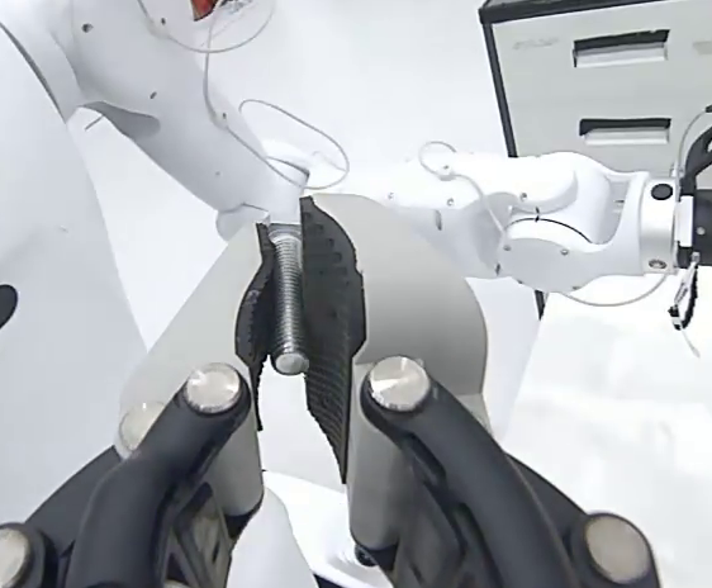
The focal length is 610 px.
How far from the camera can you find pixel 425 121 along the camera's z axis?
2.379 meters

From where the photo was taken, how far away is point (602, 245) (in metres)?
0.430

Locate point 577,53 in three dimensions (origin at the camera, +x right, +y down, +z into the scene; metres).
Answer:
(0.290, -0.321, 0.794)

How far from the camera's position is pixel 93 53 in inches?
14.89

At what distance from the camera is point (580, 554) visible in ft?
0.242

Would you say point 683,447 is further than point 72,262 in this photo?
Yes

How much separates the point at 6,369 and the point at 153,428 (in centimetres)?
25.7

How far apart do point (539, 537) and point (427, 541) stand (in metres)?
0.020

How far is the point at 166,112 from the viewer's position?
17.58 inches

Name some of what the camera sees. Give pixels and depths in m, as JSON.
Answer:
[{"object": "threaded bolt", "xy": [285, 326], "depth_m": 0.123}]

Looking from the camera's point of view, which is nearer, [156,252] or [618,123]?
[618,123]

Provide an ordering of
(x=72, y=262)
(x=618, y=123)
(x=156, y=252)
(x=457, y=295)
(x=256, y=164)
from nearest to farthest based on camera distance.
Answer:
(x=457, y=295) → (x=72, y=262) → (x=256, y=164) → (x=618, y=123) → (x=156, y=252)

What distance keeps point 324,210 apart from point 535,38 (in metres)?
0.802

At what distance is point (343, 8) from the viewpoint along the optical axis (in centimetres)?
377.0

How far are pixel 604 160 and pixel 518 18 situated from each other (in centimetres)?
24.4

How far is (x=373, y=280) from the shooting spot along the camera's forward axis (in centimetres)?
10.0

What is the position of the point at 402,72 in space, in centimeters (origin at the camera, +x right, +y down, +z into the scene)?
(18.2, -103.2, 278.8)

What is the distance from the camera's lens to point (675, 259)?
1.353 feet
